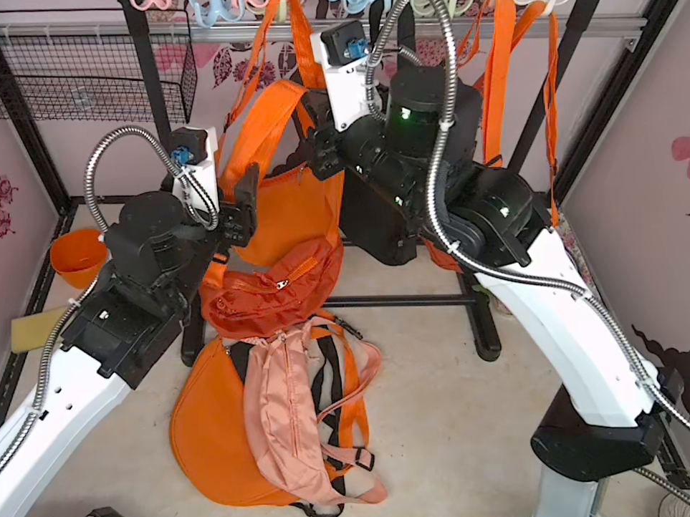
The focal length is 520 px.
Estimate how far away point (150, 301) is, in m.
0.48
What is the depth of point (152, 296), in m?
0.47
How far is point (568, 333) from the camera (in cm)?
42.8
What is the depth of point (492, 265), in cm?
41.9
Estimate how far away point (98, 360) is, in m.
0.45
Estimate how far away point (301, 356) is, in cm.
90.8
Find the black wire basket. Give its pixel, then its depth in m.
(148, 77), 0.716 m
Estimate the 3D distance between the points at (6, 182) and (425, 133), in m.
0.93
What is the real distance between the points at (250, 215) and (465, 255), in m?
0.25
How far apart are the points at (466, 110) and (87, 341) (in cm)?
37.0
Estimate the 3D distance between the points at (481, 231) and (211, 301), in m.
0.42
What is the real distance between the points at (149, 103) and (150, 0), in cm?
15.0
